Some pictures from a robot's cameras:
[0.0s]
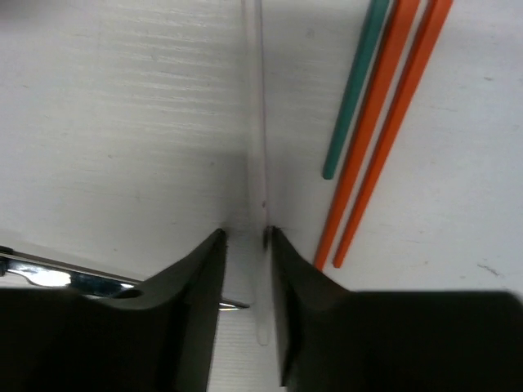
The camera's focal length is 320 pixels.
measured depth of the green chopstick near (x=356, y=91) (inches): 4.4
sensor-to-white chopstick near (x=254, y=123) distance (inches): 4.7
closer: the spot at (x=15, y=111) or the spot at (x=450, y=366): spot at (x=450, y=366)
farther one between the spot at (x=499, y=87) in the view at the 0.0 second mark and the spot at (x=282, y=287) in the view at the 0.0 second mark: spot at (x=499, y=87) in the view at the 0.0 second mark
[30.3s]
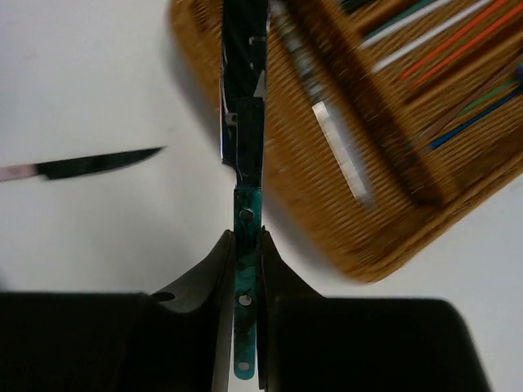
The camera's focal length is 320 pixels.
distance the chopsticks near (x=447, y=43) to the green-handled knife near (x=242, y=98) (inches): 12.8
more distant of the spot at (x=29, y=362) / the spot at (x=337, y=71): spot at (x=337, y=71)
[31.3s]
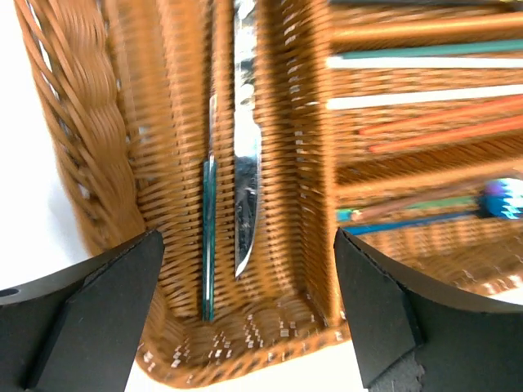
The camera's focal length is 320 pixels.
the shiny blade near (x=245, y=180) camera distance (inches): 8.4
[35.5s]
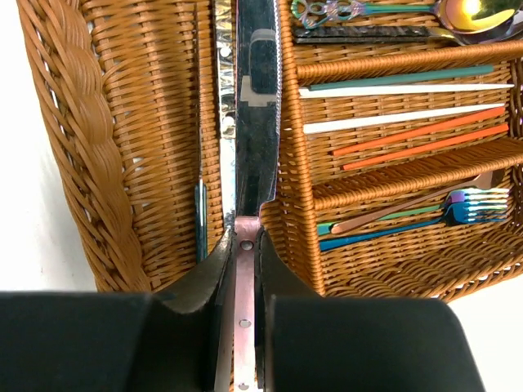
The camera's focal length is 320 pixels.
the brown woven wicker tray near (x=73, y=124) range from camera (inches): 6.2
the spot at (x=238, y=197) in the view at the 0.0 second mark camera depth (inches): 5.4
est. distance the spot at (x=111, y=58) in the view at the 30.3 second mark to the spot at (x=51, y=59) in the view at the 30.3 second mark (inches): 2.0
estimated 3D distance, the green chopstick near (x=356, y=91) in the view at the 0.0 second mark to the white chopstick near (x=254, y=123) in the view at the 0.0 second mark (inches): 1.5
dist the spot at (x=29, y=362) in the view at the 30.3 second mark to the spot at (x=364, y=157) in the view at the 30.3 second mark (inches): 12.7
